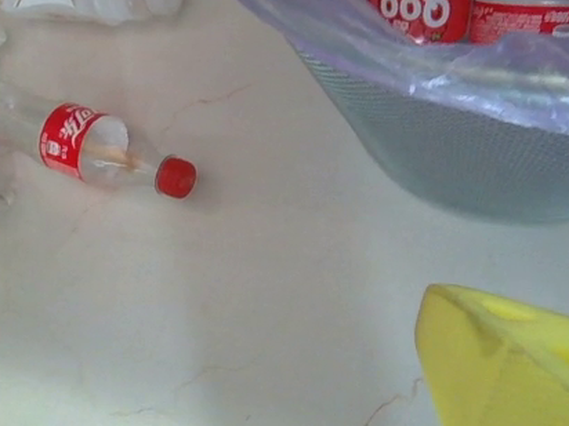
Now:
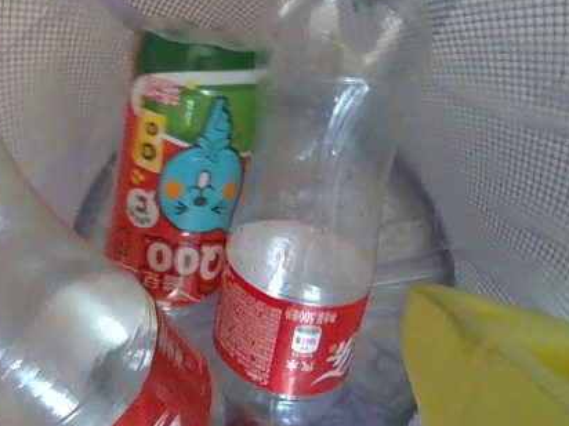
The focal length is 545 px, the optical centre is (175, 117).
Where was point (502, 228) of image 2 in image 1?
out of view
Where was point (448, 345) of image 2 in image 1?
on the gripper
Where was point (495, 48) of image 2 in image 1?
out of view
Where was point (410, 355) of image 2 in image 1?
on the gripper
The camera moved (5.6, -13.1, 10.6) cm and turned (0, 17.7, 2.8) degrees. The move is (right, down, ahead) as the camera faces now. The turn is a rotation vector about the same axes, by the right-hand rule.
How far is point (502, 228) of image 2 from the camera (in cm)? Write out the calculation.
Match in image 1: out of view, so can't triangulate
Estimated depth ≈ 23.2 cm
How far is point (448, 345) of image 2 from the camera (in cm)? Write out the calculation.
Match in image 1: it moves with the camera, so can't triangulate
Estimated depth ≈ 8.0 cm
